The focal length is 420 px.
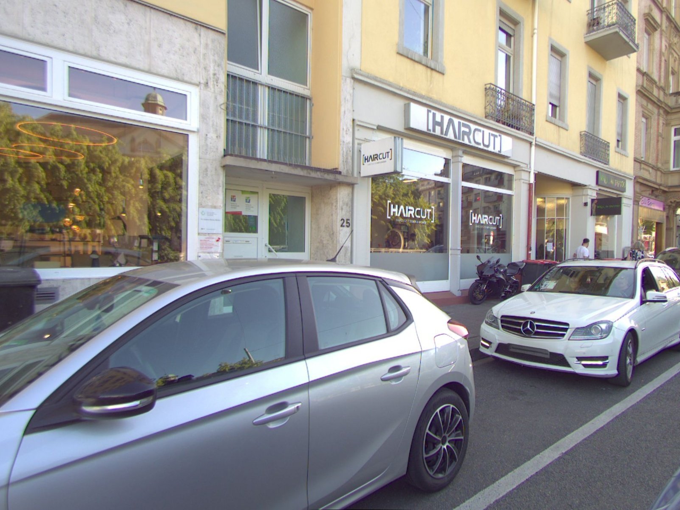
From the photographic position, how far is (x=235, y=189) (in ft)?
24.3

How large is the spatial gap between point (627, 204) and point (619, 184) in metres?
1.53

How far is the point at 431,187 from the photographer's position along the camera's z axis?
10.2 metres

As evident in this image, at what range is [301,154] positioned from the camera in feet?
28.4

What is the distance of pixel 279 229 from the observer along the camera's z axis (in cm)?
943

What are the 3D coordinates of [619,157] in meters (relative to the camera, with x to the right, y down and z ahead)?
(11.06, -3.75, 16.15)

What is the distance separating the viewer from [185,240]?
6143mm

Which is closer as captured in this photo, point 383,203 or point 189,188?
point 189,188

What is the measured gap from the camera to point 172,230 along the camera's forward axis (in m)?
7.24

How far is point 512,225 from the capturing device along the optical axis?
1197 cm

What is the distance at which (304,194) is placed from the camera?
27.1ft

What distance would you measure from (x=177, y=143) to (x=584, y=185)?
13855 millimetres

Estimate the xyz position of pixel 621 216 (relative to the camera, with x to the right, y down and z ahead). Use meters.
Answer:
(11.74, -1.55, 17.04)

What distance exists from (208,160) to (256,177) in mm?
1501

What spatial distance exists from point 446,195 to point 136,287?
9.12 metres

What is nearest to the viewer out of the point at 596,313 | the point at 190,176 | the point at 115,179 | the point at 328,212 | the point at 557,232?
the point at 596,313

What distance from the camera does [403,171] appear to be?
29.5 ft

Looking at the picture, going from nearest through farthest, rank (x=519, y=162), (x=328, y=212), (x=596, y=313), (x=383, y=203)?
(x=596, y=313) → (x=328, y=212) → (x=519, y=162) → (x=383, y=203)

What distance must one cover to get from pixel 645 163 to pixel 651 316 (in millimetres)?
16739

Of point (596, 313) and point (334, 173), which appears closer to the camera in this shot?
point (596, 313)

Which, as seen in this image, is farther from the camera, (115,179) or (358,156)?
(115,179)

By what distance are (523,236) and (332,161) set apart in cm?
687

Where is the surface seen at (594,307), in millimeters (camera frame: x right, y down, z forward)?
(3010, 603, 4848)
